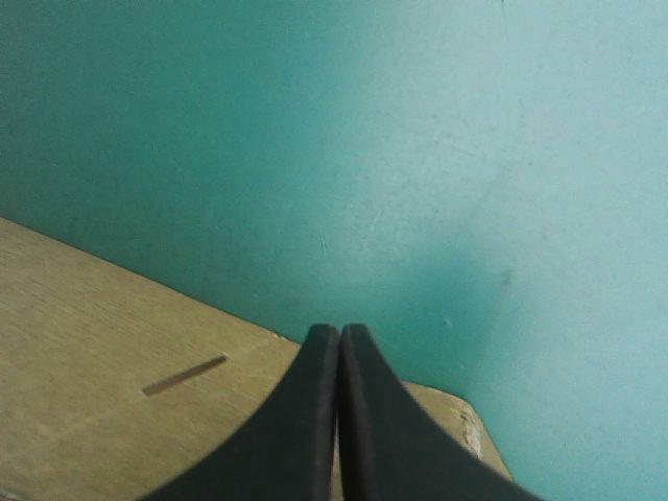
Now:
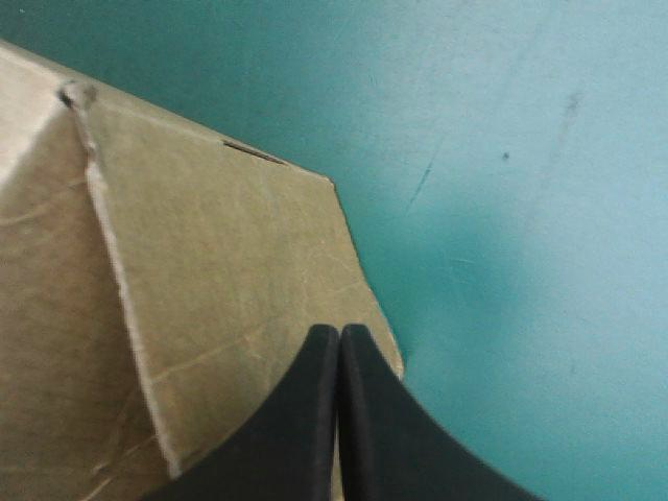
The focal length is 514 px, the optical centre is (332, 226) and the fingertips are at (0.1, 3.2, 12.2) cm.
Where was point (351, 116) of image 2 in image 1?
[302, 275]
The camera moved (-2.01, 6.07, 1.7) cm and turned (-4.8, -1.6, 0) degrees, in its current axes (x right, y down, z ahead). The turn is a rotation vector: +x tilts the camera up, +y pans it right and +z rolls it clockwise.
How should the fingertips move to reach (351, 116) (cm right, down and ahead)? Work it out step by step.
Same point in image 1: (302, 275)
Lens distortion: small
Corrected for the turn = (302, 275) rotated by (4.8, 1.6, 0) degrees = (316, 232)
Parallax in y = 232 - 116 = 116 px
Pixels from centre = 232 - 226 = 6 px
Depth = (focal length * move down - pixels from centre * move ahead) / parallax = (514 * 6.07 - 6 * 1.7) / 116 = (3119.98 - 10.2) / 116 = 3109.78 / 116 = 26.8 cm
Right of the camera = (x - centre x) * depth / focal length = (351 - 332) * 26.8 / 514 = 1.0 cm
Down from the camera = (y - centre y) * depth / focal length = (116 - 226) * 26.8 / 514 = -5.7 cm
Offset = (right, down, depth) - fingertips = (1.0, -5.7, 26.8) - (0.1, 3.2, 12.2) = (0.9, -8.9, 14.6) cm
Between the fingers? no
